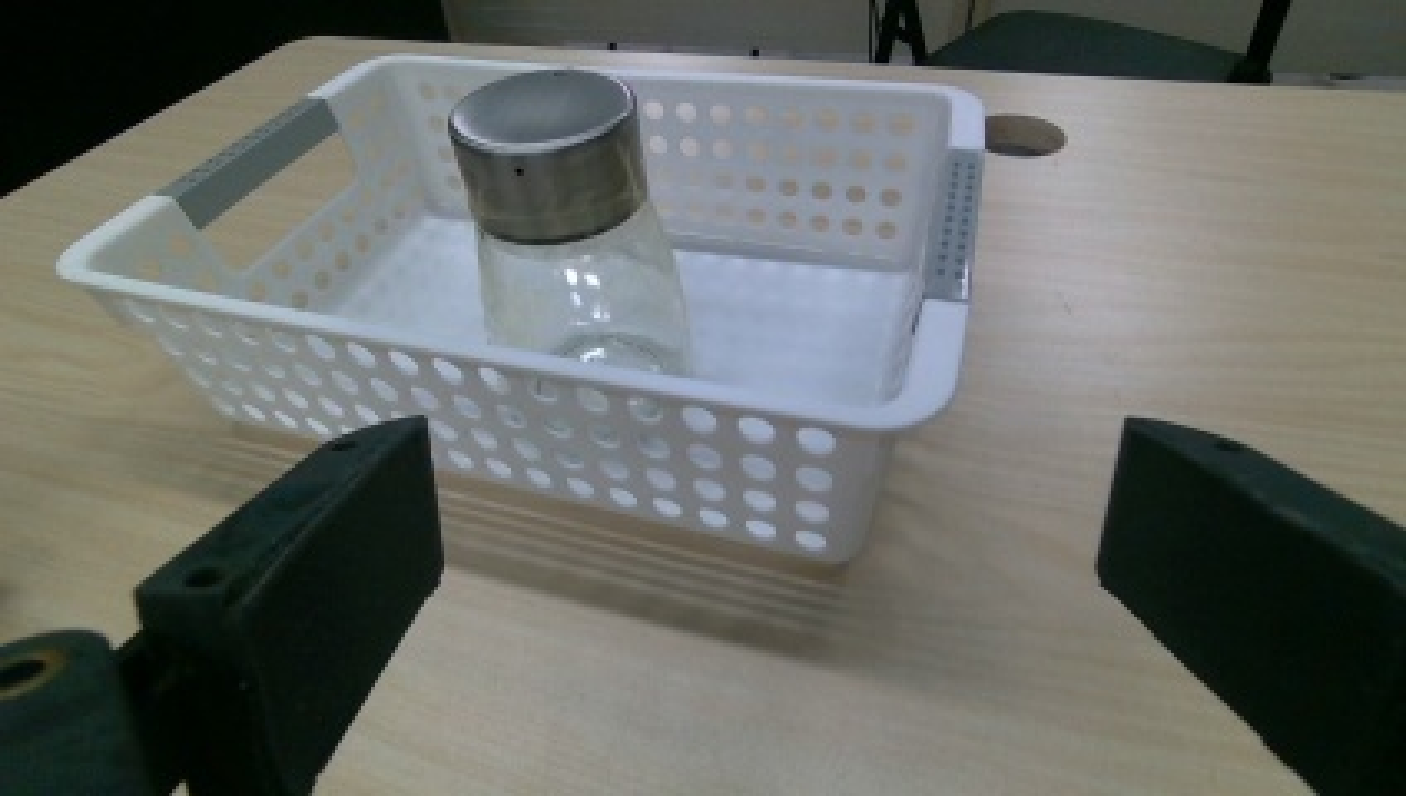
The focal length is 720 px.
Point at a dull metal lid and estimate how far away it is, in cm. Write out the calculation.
Location: (565, 213)
Opposite edges: (459, 166), (637, 148)
Size in the image = √((637 − 459)² + (166 − 148)²) = 179 px
True size ≈ 4.6 cm
Distance from the camera = focal length × true size / size in the image = 720 × 4.6 / 179 = 18.5 cm
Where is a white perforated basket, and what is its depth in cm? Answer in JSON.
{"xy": [863, 482], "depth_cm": 17.3}
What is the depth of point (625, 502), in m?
0.22
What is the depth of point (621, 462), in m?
0.20
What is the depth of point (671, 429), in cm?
17.9
